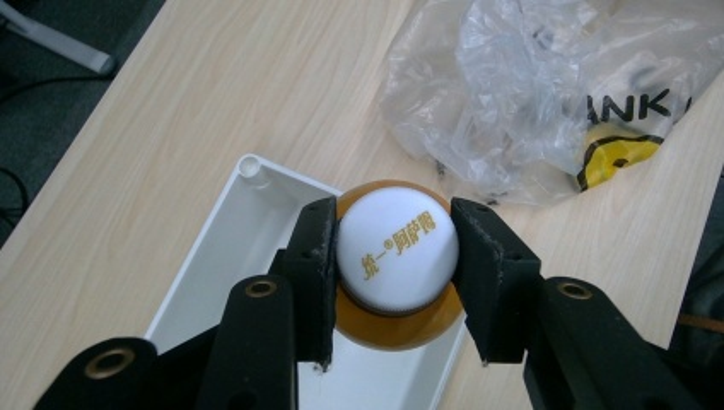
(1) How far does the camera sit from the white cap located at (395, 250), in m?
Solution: around 0.09m
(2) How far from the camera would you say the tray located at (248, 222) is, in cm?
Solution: around 33cm
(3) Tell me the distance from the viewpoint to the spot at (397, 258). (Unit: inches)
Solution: around 4in
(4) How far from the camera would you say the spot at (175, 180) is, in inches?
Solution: around 15in
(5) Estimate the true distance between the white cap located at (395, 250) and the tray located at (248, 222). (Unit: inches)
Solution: around 10in
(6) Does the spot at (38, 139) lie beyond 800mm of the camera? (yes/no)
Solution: yes
